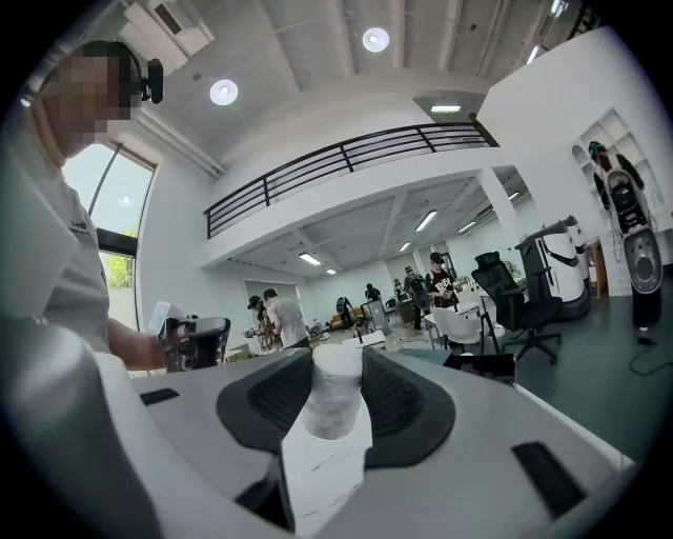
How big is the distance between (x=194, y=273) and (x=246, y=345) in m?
1.909

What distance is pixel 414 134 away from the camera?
2218 mm

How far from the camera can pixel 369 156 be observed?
2.356m

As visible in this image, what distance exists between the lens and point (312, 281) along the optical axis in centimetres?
647.5

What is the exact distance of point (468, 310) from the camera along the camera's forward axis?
66.49 inches

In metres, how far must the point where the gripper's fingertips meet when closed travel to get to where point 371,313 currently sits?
4.730

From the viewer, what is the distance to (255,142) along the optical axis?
280.0 centimetres

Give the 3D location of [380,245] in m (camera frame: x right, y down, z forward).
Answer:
(1.519, -0.885, 5.506)

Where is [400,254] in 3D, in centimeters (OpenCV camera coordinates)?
(238.7, -62.7, 580.0)

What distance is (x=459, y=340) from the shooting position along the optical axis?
3.805ft

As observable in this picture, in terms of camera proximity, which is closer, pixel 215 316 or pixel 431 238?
pixel 215 316

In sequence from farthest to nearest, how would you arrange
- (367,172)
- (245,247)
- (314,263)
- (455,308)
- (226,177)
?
(314,263) > (226,177) > (245,247) > (367,172) > (455,308)

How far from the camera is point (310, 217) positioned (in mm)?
2282

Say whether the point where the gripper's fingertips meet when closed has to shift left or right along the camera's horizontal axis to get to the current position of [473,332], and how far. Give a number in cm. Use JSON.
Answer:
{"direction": "right", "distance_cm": 111.8}

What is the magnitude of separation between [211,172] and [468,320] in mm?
5167

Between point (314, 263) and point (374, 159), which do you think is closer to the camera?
point (374, 159)

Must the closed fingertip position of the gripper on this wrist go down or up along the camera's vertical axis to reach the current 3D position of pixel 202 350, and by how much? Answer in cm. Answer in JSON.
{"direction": "down", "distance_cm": 9.1}

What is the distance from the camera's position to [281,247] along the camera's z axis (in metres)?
3.581

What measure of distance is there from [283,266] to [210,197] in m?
2.903

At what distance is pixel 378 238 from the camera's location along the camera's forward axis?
477.0cm

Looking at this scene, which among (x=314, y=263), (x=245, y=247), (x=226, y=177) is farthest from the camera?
(x=314, y=263)

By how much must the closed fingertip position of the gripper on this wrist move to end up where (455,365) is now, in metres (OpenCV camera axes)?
(0.429, 0.286, 0.332)

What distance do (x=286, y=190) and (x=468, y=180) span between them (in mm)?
3709

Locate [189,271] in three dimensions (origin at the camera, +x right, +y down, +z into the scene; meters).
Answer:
(-2.649, 0.006, 2.252)

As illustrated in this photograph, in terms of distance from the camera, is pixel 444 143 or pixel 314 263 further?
pixel 314 263

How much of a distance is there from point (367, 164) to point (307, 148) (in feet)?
4.117

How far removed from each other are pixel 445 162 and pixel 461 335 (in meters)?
2.445
